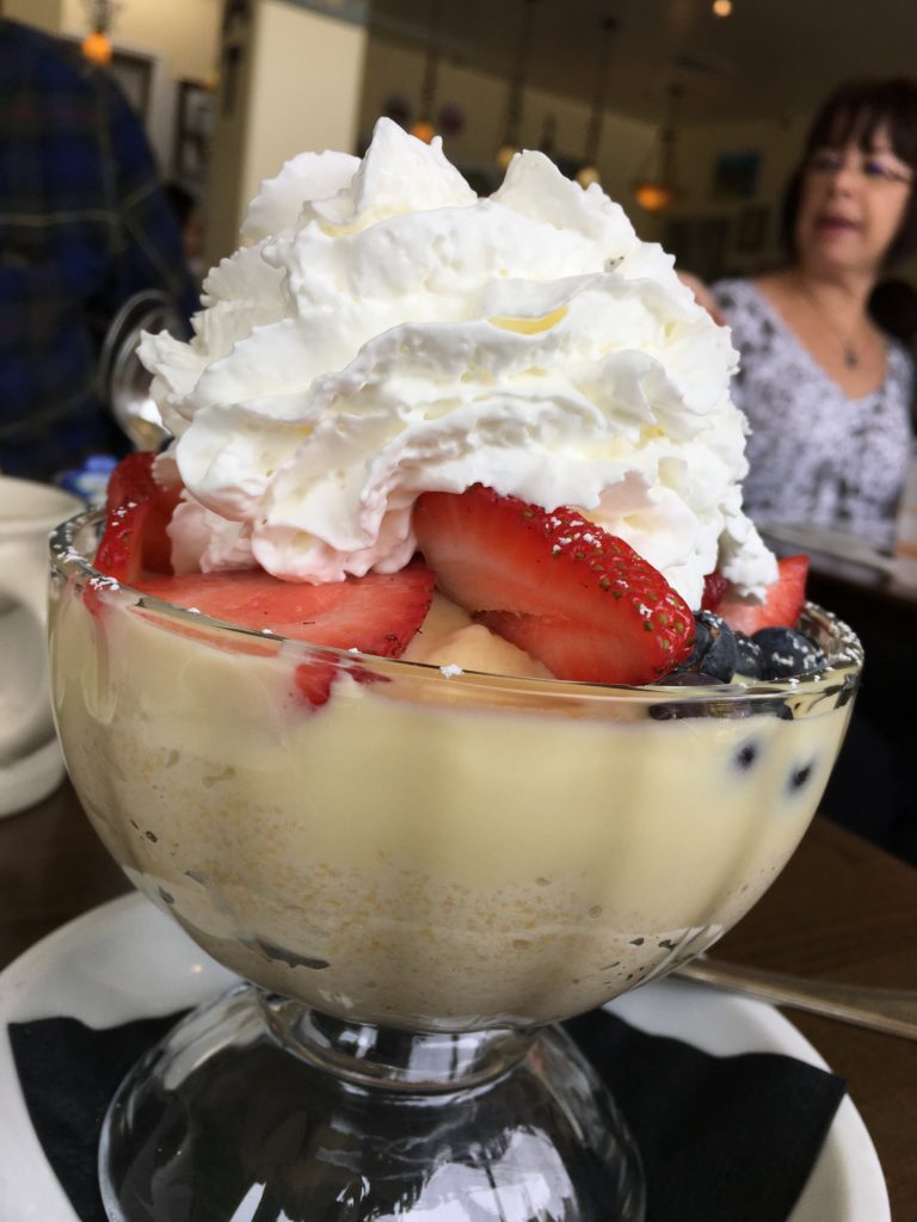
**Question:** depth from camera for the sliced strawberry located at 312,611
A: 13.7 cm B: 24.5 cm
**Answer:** B

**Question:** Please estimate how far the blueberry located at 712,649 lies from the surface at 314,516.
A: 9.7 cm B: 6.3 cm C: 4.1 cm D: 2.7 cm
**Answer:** B

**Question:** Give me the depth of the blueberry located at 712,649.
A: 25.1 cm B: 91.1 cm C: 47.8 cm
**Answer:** A

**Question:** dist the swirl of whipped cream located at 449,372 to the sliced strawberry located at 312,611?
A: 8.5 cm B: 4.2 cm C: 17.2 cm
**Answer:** B

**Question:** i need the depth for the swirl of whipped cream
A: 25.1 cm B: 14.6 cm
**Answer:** A

